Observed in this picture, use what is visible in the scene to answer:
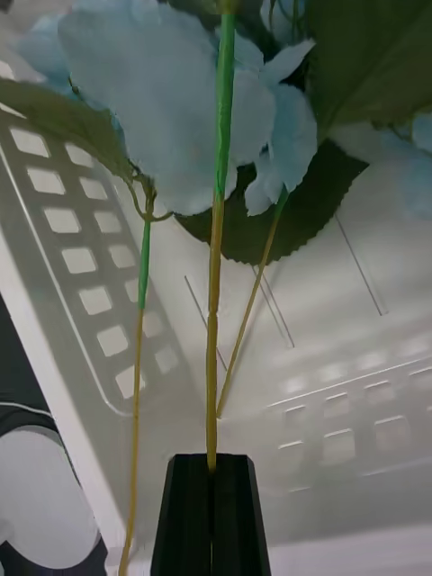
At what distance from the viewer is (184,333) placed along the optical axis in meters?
0.26

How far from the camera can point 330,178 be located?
0.696 feet

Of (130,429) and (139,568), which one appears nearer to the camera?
(139,568)

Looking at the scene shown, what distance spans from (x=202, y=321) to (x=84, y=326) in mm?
89

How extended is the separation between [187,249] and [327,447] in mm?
151

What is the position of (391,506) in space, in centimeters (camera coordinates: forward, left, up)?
(13.4, -6.8, -8.4)

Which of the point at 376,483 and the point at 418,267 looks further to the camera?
the point at 418,267

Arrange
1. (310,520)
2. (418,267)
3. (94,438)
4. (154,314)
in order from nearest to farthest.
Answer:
(310,520), (94,438), (418,267), (154,314)

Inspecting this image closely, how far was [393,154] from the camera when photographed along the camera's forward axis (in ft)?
0.67

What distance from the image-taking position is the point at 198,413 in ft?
0.82

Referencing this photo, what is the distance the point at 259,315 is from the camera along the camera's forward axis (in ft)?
0.79

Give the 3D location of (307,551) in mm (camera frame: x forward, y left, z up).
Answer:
(137, -37, -103)

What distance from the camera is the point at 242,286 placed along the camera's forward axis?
0.793 feet

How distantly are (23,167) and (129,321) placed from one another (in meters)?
0.11

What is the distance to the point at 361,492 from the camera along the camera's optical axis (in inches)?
5.76

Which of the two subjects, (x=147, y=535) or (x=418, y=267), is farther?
(x=418, y=267)

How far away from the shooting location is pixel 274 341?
23.9cm

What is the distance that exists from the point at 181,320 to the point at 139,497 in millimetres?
117

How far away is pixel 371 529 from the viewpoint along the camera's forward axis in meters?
0.13

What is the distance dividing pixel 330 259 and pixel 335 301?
27mm

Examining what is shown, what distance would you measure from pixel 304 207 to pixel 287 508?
0.16m

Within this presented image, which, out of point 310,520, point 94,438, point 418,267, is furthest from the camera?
point 418,267

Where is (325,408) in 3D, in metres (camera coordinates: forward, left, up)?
(0.214, -0.068, -0.073)
